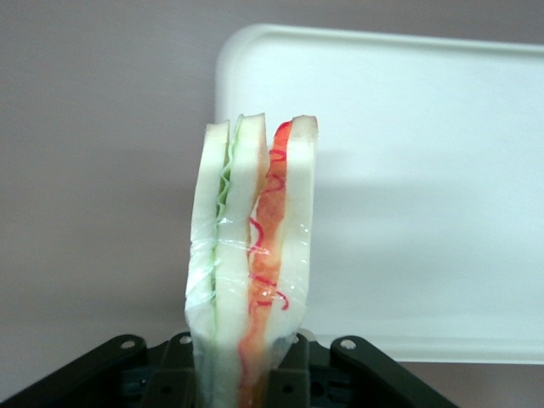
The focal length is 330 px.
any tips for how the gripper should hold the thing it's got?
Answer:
keep the grip light so the soft bread and filling don't get squashed.
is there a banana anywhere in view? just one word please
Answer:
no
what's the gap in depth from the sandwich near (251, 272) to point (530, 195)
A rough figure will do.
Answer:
Point (530, 195) is farther from the camera than the sandwich near (251, 272) by 16 centimeters.
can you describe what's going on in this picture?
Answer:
a black gripper is at the bottom of the view with a sandwich in clear wrap between its jaws, showing white bread with green and orange-red layers. behind it, an empty-looking whitish tray with rounded corners sits on a plain greyish surface.
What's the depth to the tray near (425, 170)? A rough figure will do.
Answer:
The camera is separated from the tray near (425, 170) by 26 centimeters.
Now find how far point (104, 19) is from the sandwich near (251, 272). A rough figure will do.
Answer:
The distance of the sandwich near (251, 272) from point (104, 19) is about 23 centimeters.
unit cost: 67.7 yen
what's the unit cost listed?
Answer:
67.7 yen
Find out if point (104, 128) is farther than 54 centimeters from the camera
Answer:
no
